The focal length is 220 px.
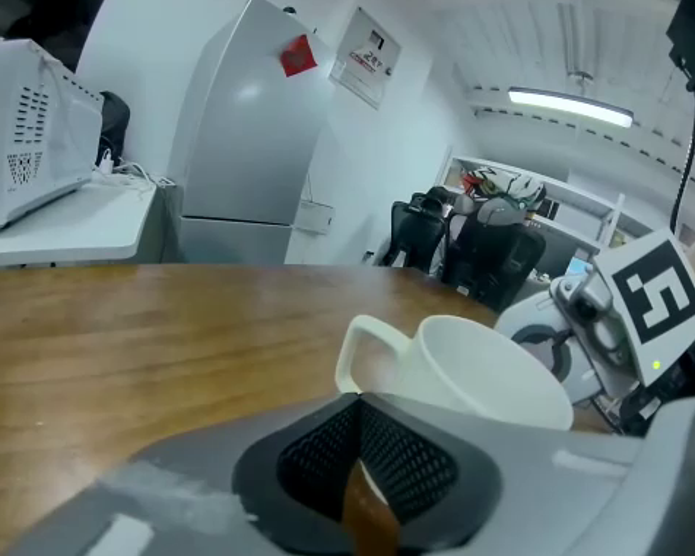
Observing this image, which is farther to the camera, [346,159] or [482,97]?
[482,97]

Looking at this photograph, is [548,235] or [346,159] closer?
[346,159]

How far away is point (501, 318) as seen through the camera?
0.161 metres

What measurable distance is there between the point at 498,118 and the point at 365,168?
2629mm

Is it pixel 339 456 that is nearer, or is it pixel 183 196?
pixel 339 456

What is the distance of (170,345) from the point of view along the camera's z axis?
0.501 ft

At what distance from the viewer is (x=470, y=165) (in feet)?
7.563

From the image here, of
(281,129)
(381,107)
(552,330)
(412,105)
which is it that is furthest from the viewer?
(412,105)

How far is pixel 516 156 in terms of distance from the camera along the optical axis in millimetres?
2539

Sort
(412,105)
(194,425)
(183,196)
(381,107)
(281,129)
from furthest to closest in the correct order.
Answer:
(412,105)
(381,107)
(281,129)
(183,196)
(194,425)

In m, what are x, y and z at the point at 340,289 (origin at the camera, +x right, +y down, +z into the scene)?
(-0.011, 0.020, 0.376)

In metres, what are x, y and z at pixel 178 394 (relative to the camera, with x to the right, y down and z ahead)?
(-0.115, 0.079, 0.120)

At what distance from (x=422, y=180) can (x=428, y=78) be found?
1.066 meters

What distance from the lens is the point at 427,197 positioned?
60.62 inches

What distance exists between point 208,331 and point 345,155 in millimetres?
1543

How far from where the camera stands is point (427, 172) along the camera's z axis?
2251mm

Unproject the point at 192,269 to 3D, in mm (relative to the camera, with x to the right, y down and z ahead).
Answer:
(-218, -12, 275)

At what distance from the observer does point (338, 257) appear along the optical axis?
1.842 m

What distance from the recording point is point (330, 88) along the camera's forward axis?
2.658ft

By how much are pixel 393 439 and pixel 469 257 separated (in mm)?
1184

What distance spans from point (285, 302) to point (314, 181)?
51.17 inches

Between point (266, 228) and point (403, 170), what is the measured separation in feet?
4.955

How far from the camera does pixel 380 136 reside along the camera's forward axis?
153.1 cm
